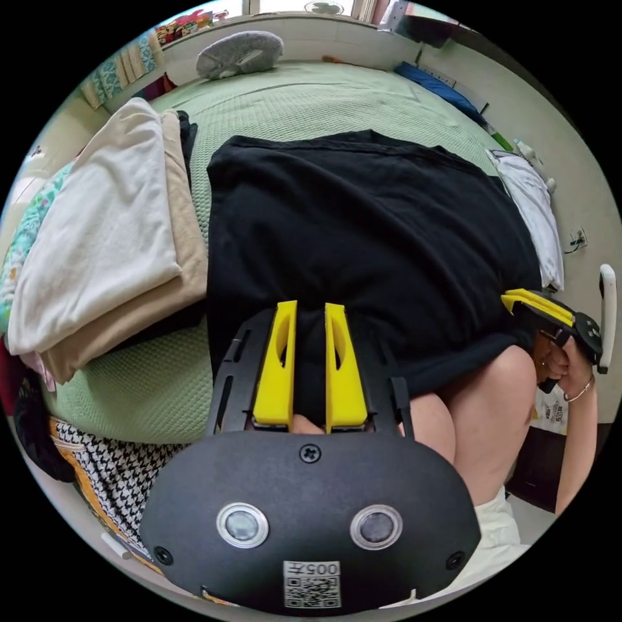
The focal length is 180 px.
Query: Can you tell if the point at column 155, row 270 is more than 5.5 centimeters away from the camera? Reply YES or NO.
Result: YES
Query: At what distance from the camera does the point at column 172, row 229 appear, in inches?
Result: 5.7 inches
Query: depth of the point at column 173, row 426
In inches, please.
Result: 7.6 inches
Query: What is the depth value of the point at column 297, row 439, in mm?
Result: 50 millimeters
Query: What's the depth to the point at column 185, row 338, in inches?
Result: 8.0 inches
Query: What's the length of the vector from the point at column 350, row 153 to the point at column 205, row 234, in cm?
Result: 25.9 centimeters
